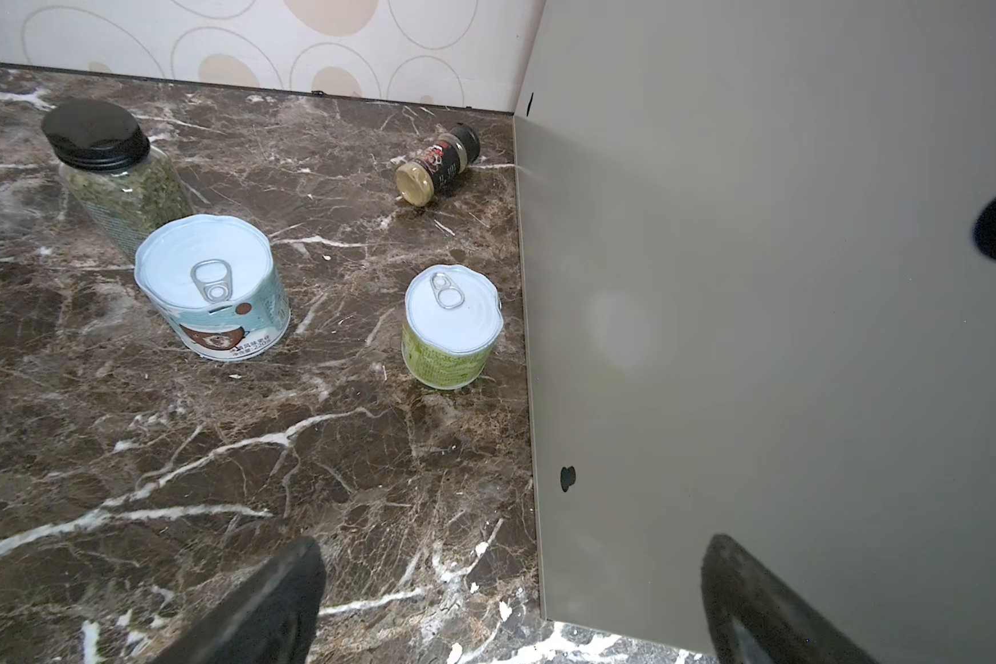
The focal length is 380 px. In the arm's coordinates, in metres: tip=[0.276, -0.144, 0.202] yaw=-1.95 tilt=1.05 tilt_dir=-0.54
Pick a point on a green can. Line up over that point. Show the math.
Green can: pixel (450, 322)
Going straight down, the gripper lands at: (425, 587)
Gap right in the image ≈ -0.006 m (measured in the arm's xy plane; from this camera angle, the point appears right of the landing spot)
Gap up in the image ≈ 0.155 m
Image right, in the arm's axes = (cos(yaw), sin(yaw)) = (cos(-1.95), sin(-1.95)) = (-0.370, -0.929)
Image up, in the arm's axes = (-sin(yaw), cos(yaw)) = (0.929, -0.370)
Move = gap right × image right + gap up × image up = -0.006 × (-0.370, -0.929) + 0.155 × (0.929, -0.370) = (0.146, -0.052) m
New position = tip + move = (0.276, -0.144) + (0.146, -0.052) = (0.422, -0.196) m
Distance to move = √(0.146² + (-0.052)²) = 0.155 m
Lined up to begin with (within 0.02 m)? 0.155 ≥ 0.02, so no
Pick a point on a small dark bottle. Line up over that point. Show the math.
Small dark bottle: pixel (439, 166)
Going straight down, the gripper lands at: (425, 587)
Gap right in the image ≈ -0.029 m (measured in the arm's xy plane; from this camera angle, the point appears right of the landing spot)
Gap up in the image ≈ 0.347 m
Image right, in the arm's axes = (cos(yaw), sin(yaw)) = (cos(-1.95), sin(-1.95)) = (-0.370, -0.929)
Image up, in the arm's axes = (-sin(yaw), cos(yaw)) = (0.929, -0.370)
Move = gap right × image right + gap up × image up = -0.029 × (-0.370, -0.929) + 0.347 × (0.929, -0.370) = (0.333, -0.101) m
New position = tip + move = (0.276, -0.144) + (0.333, -0.101) = (0.609, -0.245) m
Distance to move = √(0.333² + (-0.101)²) = 0.348 m
Lined up to begin with (within 0.02 m)? 0.348 ≥ 0.02, so no
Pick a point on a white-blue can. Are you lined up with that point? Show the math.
White-blue can: pixel (211, 284)
Going straight down, the gripper lands at: (425, 587)
Gap right in the image ≈ -0.158 m
Gap up in the image ≈ 0.154 m
Image right, in the arm's axes = (cos(yaw), sin(yaw)) = (cos(-1.95), sin(-1.95)) = (-0.370, -0.929)
Image up, in the arm's axes = (-sin(yaw), cos(yaw)) = (0.929, -0.370)
Move = gap right × image right + gap up × image up = -0.158 × (-0.370, -0.929) + 0.154 × (0.929, -0.370) = (0.202, 0.090) m
New position = tip + move = (0.276, -0.144) + (0.202, 0.090) = (0.478, -0.054) m
Distance to move = √(0.202² + 0.090²) = 0.221 m
Lined up (within 0.02 m)? 0.221 ≥ 0.02, so no
